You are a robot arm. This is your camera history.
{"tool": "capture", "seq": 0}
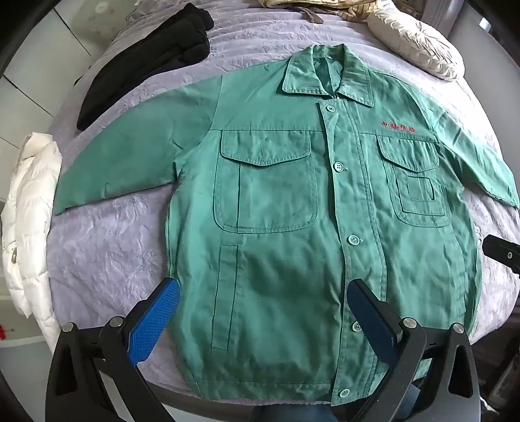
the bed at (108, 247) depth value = 0.305 m
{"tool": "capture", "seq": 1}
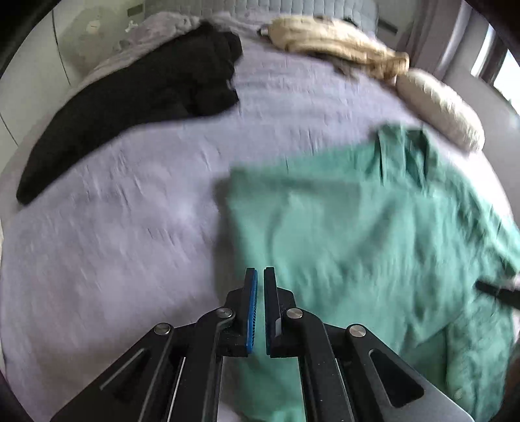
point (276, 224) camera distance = 0.176 m
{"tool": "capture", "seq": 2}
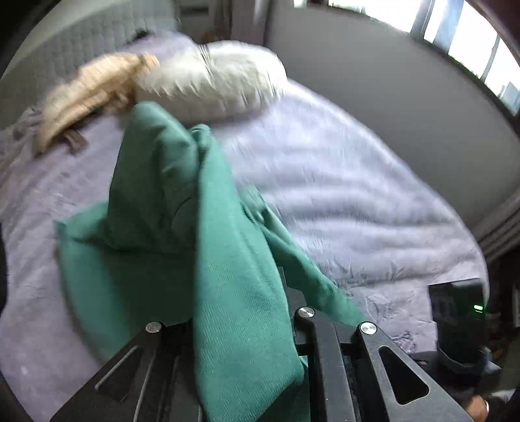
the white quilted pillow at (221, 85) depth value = 0.315 m
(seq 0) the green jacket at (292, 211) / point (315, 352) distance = 0.201 m
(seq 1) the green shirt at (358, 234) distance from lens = 0.181 m
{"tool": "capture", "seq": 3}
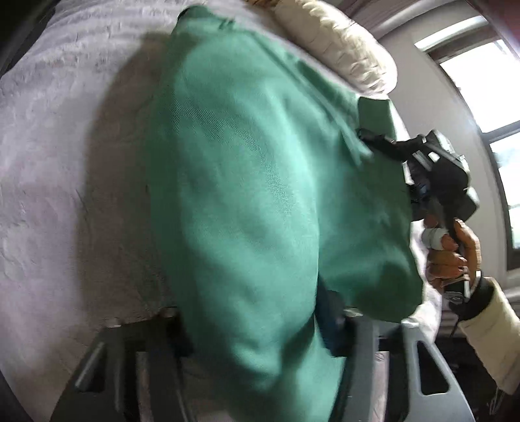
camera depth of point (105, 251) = 0.093 m
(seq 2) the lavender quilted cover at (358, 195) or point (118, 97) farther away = point (118, 97)
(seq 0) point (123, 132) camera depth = 0.349 m
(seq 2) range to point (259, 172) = 0.286 m
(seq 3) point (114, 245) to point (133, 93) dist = 0.115 m
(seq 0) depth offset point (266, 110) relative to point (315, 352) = 0.100 m
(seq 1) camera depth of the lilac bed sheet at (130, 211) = 0.164 m
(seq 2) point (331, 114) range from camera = 0.411 m
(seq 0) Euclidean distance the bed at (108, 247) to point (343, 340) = 0.426 m
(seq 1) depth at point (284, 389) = 0.113 m
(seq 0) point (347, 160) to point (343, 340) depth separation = 0.076 m
